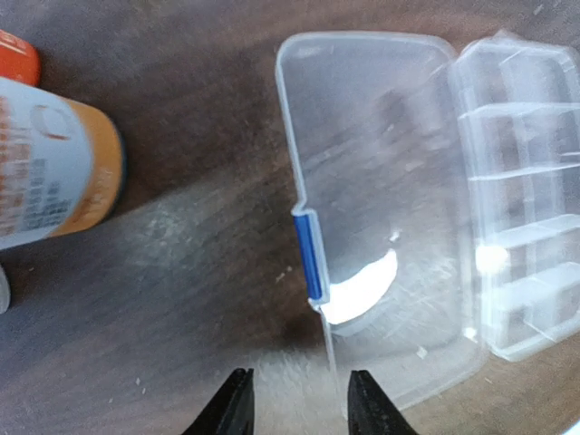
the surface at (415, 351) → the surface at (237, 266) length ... 83 millimetres
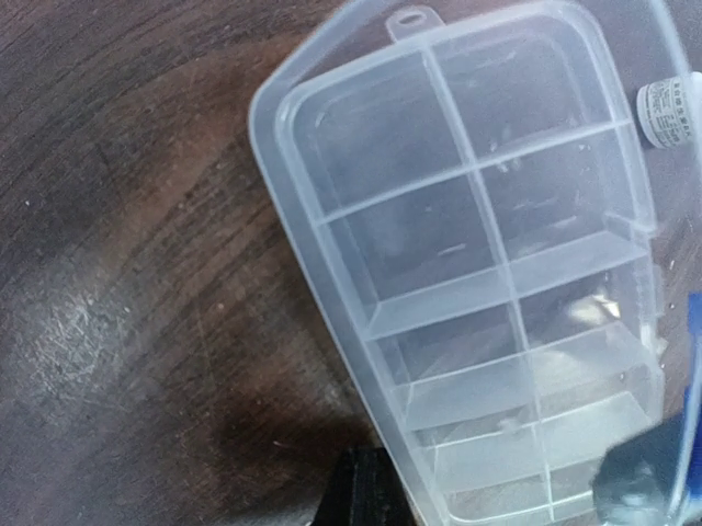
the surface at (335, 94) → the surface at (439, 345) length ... 69 millimetres
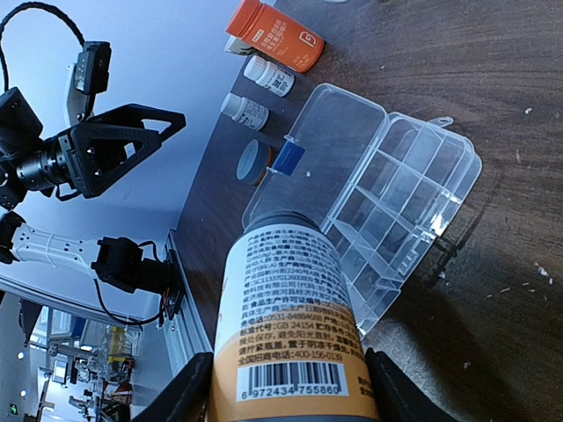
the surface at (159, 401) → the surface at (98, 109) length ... 734 millimetres
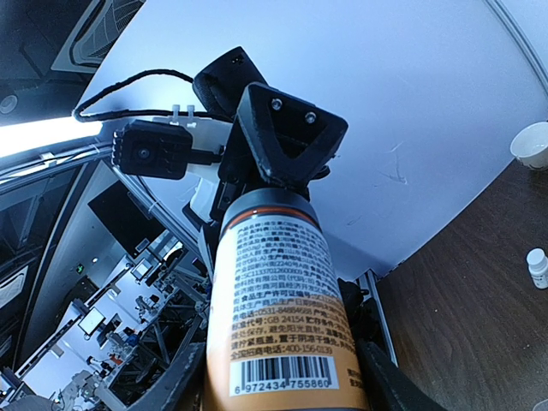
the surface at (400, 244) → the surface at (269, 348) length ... 712 millimetres
